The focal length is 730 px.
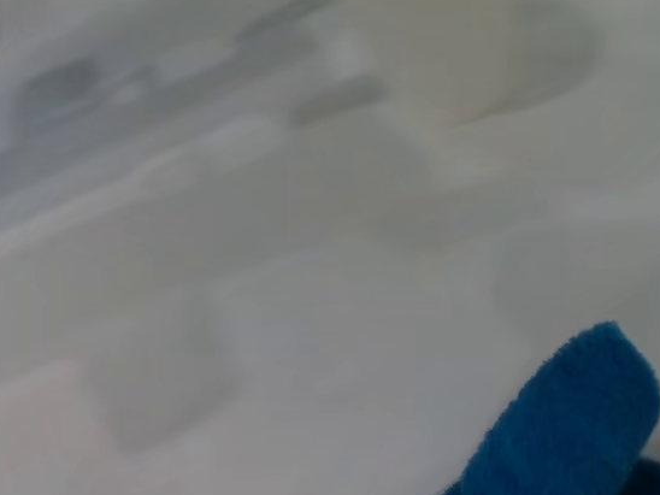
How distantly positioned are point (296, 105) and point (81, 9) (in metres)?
0.16

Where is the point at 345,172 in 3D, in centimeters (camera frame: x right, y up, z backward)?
(0.6, 3.2, -31.4)

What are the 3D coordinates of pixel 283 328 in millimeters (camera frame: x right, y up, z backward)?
(-18, -31, -283)

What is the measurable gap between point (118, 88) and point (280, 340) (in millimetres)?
176

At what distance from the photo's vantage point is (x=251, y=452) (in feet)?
0.86

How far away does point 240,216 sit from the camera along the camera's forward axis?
316mm

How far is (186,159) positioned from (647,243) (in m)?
0.20

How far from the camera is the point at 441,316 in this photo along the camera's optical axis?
269 millimetres

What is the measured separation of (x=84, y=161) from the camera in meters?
0.36

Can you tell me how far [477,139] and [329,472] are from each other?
0.497 feet

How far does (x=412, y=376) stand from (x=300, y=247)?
2.90 inches

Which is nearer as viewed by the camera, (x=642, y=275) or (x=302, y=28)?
(x=642, y=275)

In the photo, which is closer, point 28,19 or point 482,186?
point 482,186

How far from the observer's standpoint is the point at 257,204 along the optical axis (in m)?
0.32

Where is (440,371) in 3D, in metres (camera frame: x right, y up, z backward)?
(0.039, -0.044, -0.259)

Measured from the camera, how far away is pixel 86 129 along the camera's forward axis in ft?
1.21

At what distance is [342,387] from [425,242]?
66 millimetres

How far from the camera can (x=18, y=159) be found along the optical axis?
370 mm

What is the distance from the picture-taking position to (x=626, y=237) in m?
0.27

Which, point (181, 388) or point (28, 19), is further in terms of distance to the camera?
point (28, 19)

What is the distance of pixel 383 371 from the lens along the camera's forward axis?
0.868 feet
